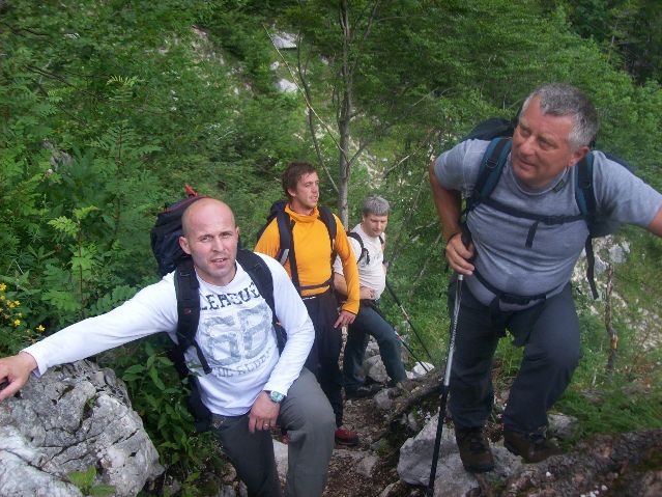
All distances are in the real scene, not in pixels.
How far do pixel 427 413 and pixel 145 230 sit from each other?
2576mm

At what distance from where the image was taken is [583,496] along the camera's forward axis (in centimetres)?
245

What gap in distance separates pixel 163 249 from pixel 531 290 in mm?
2032

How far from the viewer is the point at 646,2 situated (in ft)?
119

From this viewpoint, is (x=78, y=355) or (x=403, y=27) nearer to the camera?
(x=78, y=355)

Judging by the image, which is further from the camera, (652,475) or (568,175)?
(568,175)

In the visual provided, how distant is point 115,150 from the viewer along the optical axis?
435 centimetres

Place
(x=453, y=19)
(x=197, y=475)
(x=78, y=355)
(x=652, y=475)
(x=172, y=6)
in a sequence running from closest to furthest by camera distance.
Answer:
(x=652, y=475)
(x=78, y=355)
(x=197, y=475)
(x=172, y=6)
(x=453, y=19)

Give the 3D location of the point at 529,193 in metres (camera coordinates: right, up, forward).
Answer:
(0.96, 0.27, 2.81)

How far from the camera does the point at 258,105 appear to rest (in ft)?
54.2

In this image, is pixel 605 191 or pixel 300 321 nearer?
pixel 605 191

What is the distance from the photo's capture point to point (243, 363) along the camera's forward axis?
3171mm

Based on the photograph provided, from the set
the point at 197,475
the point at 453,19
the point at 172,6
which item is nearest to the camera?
the point at 197,475

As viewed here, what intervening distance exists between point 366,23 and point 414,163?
3621 millimetres

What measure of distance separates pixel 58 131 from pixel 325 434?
3.61m

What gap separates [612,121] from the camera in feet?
63.9

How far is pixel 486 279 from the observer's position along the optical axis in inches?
121

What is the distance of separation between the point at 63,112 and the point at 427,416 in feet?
13.7

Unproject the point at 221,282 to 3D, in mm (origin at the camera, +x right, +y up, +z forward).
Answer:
(-591, -184, 3128)

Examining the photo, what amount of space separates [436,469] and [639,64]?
4067 cm

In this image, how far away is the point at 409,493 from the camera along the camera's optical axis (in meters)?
4.02

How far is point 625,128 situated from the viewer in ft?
66.9

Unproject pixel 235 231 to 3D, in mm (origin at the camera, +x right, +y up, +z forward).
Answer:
(-517, 90, 3154)
